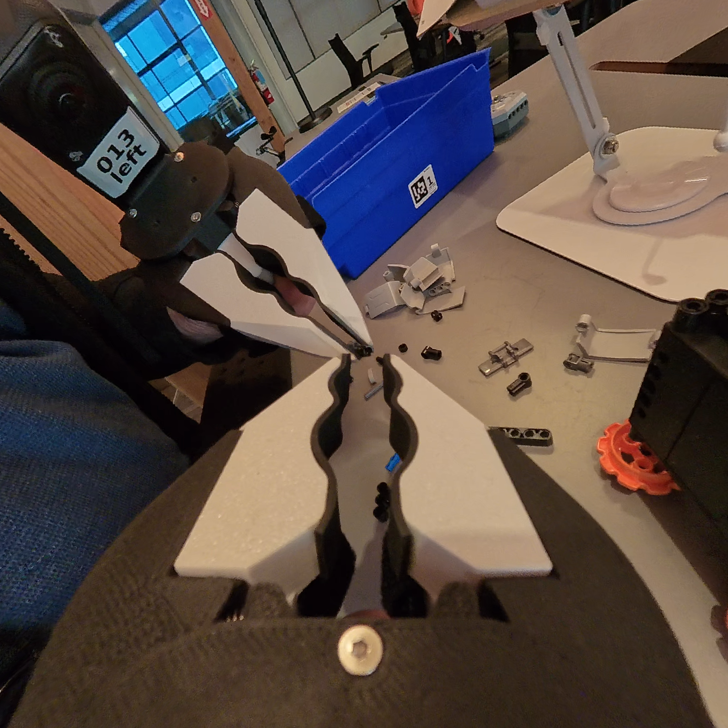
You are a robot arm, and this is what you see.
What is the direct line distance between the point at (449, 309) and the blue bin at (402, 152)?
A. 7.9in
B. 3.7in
A
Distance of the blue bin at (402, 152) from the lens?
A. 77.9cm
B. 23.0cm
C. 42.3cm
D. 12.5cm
C
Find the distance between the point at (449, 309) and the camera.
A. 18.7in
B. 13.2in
B
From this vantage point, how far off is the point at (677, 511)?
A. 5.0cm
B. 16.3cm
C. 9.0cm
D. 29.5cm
B
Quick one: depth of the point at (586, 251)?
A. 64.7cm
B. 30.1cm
B
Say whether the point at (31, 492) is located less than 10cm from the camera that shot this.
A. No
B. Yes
A
